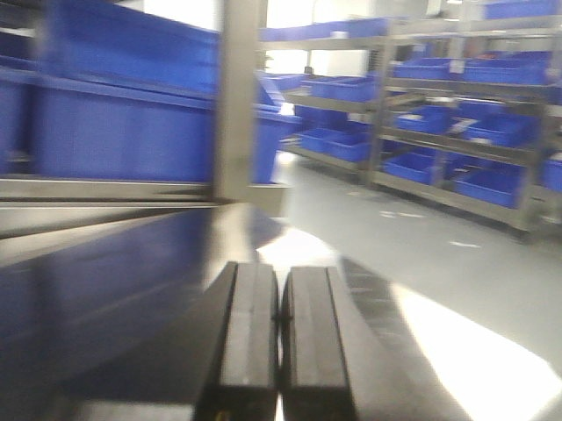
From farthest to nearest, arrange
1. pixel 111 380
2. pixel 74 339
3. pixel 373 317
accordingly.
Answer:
1. pixel 373 317
2. pixel 74 339
3. pixel 111 380

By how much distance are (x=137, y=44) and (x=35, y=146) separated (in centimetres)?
36.2

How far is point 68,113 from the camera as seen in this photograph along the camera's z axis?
0.639 metres

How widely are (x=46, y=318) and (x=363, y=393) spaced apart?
368mm

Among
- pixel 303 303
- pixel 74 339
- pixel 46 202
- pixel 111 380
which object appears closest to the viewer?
pixel 111 380

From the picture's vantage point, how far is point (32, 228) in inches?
22.84

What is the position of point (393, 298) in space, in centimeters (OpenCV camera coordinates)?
(13.2, 11.5, 46.5)

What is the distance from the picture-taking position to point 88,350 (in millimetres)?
336

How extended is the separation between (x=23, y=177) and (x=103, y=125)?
134 millimetres

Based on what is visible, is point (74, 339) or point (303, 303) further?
point (74, 339)

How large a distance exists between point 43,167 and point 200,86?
0.430 metres

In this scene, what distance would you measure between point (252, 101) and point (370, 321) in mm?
449

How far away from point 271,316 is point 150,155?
2.195 feet

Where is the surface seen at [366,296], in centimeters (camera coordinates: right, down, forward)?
(10.3, 11.3, 46.6)

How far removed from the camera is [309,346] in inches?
3.12

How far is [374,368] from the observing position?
7.3cm

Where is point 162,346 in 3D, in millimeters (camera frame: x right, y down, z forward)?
(-19, 27, 76)

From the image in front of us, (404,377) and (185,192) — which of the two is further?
(185,192)

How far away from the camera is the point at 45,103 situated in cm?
62.5

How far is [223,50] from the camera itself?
0.715 m

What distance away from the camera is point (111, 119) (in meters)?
0.674

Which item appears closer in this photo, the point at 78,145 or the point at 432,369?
the point at 432,369

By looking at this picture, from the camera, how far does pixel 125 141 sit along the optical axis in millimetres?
694
